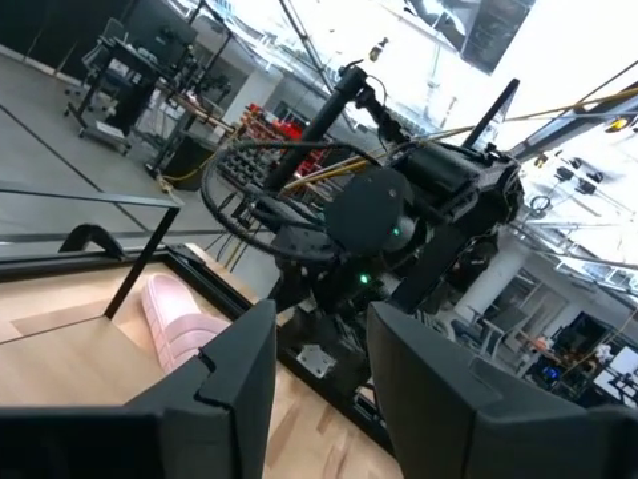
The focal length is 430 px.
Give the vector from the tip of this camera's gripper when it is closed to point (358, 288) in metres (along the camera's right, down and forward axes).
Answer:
(0.037, 0.029, 0.327)

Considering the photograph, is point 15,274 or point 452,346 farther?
point 15,274

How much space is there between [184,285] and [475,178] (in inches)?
17.35

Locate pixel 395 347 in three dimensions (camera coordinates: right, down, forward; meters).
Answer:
(0.015, 0.021, 0.085)

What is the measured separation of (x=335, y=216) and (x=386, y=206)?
4.5 cm

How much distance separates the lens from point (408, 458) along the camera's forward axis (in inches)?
3.17

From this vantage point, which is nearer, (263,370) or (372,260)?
(263,370)

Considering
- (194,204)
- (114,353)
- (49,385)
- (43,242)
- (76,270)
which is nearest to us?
(49,385)

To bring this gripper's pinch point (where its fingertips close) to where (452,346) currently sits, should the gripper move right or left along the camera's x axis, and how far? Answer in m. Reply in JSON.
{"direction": "right", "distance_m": 0.023}

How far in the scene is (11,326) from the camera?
0.368 m

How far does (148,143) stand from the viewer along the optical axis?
15.068ft

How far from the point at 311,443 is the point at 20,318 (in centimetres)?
35.9

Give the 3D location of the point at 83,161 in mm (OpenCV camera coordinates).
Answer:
(-1944, -641, 3383)

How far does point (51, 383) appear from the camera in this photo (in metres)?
0.295

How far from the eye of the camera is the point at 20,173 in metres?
2.536

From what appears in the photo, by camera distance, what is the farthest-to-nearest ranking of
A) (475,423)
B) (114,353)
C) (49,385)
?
1. (114,353)
2. (49,385)
3. (475,423)

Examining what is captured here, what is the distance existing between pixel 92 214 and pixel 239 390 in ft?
9.947

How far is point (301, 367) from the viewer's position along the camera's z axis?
2.194 ft

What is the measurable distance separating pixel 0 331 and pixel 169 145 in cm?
433.3

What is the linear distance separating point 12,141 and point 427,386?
3.605m

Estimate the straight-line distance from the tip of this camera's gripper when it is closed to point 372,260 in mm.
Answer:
316

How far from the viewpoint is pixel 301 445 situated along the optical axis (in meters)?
0.513

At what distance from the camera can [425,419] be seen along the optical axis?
7.4 centimetres

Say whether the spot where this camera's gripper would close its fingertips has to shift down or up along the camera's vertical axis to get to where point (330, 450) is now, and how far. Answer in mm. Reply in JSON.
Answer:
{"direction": "down", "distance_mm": 250}

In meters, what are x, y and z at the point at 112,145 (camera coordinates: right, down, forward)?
(-2.112, -0.957, 4.223)

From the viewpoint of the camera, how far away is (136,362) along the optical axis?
38.1cm

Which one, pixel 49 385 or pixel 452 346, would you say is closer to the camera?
pixel 452 346
